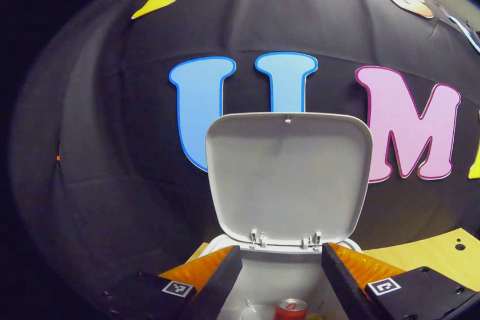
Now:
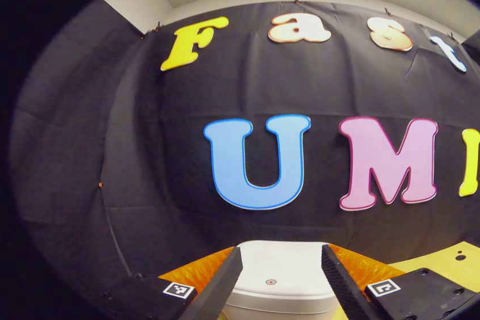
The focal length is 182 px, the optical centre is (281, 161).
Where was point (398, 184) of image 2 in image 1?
[417, 155]
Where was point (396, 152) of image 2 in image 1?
[420, 116]
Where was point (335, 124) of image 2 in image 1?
[349, 71]
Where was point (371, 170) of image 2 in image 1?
[391, 133]
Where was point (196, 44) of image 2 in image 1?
out of view
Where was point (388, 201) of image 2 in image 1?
[405, 174]
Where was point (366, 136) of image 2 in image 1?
[387, 90]
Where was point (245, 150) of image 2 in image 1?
[223, 94]
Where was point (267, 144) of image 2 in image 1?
[255, 87]
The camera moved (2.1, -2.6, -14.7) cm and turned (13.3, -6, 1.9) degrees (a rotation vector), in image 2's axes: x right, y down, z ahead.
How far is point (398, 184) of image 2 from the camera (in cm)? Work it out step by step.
Same point in image 1: (417, 155)
Lens distortion: too large to triangulate
Estimated depth ≈ 48.6 cm
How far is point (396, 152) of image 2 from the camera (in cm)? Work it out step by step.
Same point in image 1: (420, 116)
Lens distortion: too large to triangulate
Estimated depth ≈ 48.3 cm
